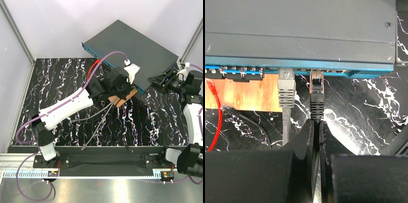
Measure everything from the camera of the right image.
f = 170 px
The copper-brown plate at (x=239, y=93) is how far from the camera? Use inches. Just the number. 16.0
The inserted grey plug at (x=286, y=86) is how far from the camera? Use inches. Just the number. 5.1
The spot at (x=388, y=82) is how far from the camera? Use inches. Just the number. 16.7
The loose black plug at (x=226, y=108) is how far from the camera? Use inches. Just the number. 15.2
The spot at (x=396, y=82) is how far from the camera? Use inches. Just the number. 16.7
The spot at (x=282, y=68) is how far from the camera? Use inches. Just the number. 5.1
